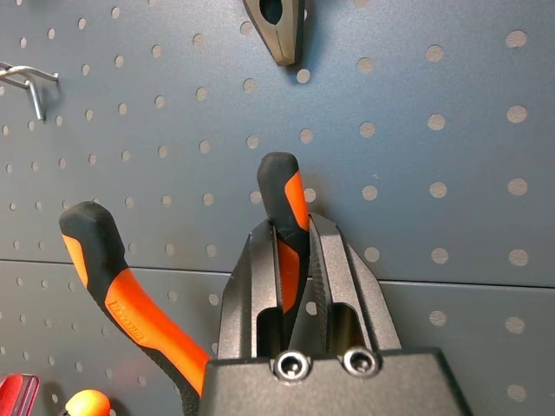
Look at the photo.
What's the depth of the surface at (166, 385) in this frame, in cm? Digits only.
19.8
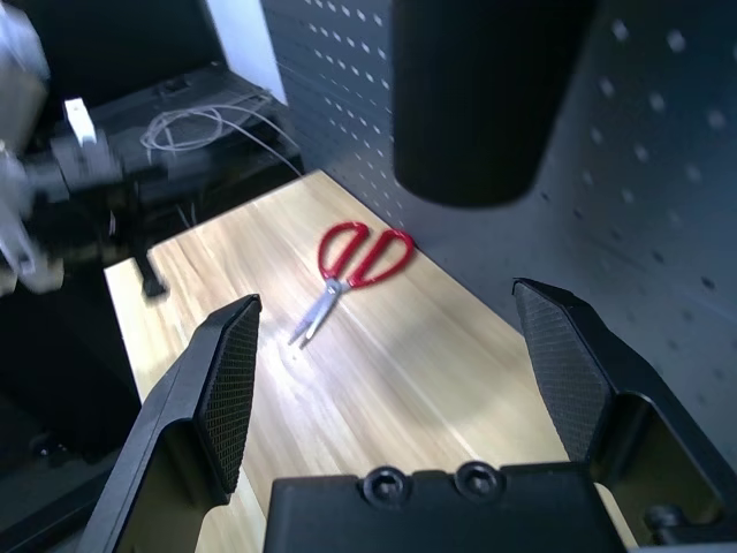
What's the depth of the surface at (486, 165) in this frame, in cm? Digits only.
14.4
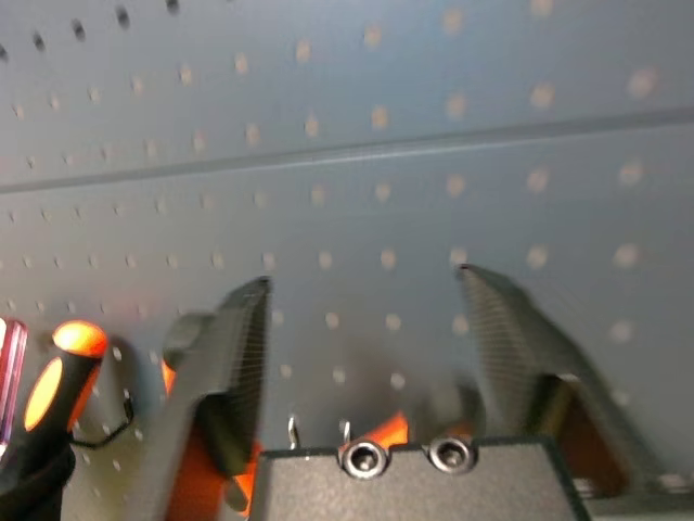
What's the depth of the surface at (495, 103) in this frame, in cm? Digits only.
15.7
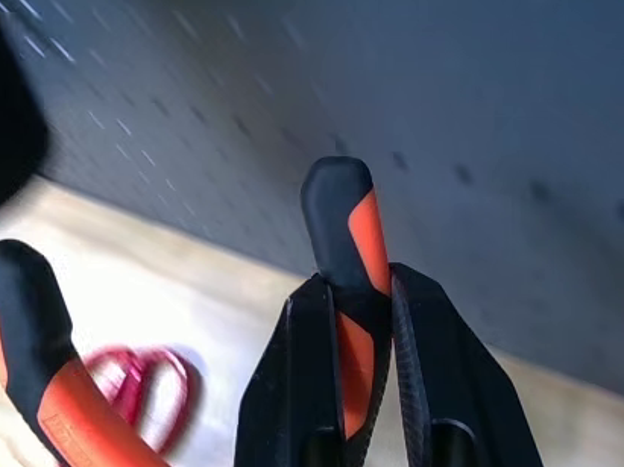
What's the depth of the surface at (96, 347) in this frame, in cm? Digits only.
36.2
